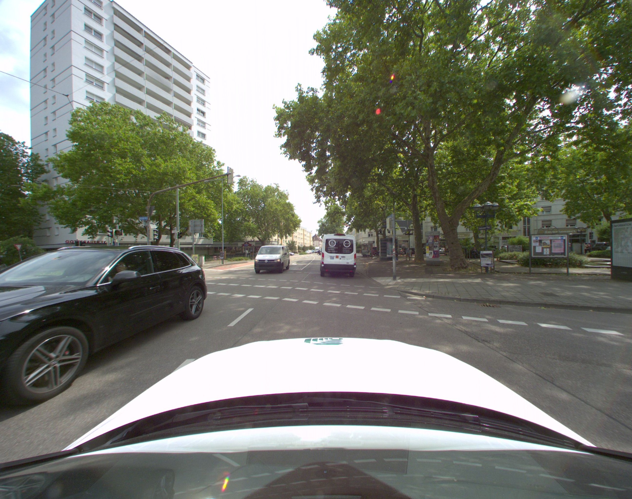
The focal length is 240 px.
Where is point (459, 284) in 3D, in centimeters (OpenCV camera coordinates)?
(566, 146, 960)

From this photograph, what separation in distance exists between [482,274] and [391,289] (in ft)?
21.4

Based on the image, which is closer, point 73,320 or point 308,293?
point 73,320

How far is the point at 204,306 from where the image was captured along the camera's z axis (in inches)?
226

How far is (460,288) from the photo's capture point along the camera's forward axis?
8611 mm

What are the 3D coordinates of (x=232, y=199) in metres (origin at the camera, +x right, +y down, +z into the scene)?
(-14.28, -7.76, 38.17)

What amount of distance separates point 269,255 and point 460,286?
1157 cm

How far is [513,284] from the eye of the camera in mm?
9175

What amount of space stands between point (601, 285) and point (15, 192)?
66.3m

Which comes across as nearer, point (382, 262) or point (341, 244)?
point (341, 244)

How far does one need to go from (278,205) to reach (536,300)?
55.5 metres

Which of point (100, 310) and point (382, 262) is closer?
point (100, 310)

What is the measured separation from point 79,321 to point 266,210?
5039 centimetres

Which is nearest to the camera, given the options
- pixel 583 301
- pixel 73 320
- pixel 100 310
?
pixel 73 320

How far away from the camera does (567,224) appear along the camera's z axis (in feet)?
161

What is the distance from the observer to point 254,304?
662cm

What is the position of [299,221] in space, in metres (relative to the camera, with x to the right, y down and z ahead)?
(-5.17, -6.31, 56.95)

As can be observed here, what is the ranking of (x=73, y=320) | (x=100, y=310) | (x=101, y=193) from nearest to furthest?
(x=73, y=320), (x=100, y=310), (x=101, y=193)

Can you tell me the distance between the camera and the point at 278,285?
1035 cm

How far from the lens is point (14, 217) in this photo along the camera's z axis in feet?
116

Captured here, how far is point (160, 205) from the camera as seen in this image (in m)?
29.6

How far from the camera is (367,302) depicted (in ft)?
23.1

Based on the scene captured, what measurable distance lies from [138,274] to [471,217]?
30501 millimetres
